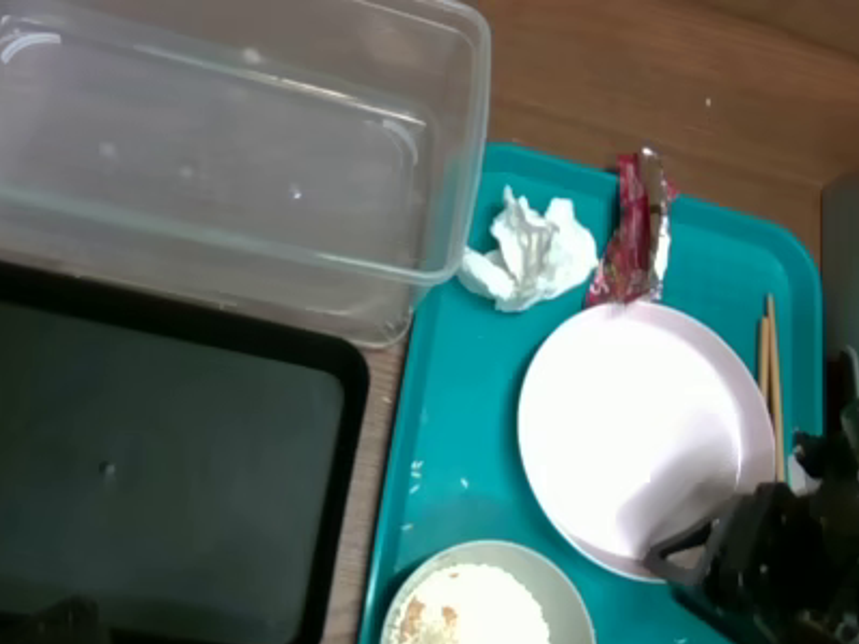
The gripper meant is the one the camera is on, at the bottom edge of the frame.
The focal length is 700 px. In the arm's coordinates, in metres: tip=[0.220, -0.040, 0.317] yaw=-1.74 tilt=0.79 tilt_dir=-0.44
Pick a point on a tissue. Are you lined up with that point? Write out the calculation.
Tissue: pixel (541, 261)
Spot straight below the gripper: (293, 609)
Offset right in the image ≈ 0.141 m
Offset up in the image ≈ 0.219 m
Image right, in the arm's axes = (cos(yaw), sin(yaw)) = (cos(-1.74), sin(-1.74)) = (-0.168, -0.986)
Image up, in the arm's axes = (-sin(yaw), cos(yaw)) = (0.986, -0.168)
Move = offset right * image right + offset up * image up = 0.141 * (-0.168, -0.986) + 0.219 * (0.986, -0.168) = (0.192, -0.176) m
Goal = tip + move = (0.220, -0.040) + (0.192, -0.176) = (0.412, -0.216) m
Distance to move = sqrt(0.192^2 + (-0.176)^2) = 0.260 m
Lined up (within 0.02 m)? 0.260 >= 0.02, so no
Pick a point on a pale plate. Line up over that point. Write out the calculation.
Pale plate: pixel (646, 431)
Spot straight below the gripper: (293, 609)
Offset right in the image ≈ 0.228 m
Offset up in the image ≈ 0.118 m
Image right, in the arm's axes = (cos(yaw), sin(yaw)) = (cos(-1.74), sin(-1.74)) = (-0.168, -0.986)
Image up, in the arm's axes = (-sin(yaw), cos(yaw)) = (0.986, -0.168)
Move = offset right * image right + offset up * image up = 0.228 * (-0.168, -0.986) + 0.118 * (0.986, -0.168) = (0.078, -0.245) m
Goal = tip + move = (0.220, -0.040) + (0.078, -0.245) = (0.298, -0.285) m
Distance to move = sqrt(0.078^2 + (-0.245)^2) = 0.257 m
Lined up already (within 0.02 m)? 0.257 >= 0.02, so no
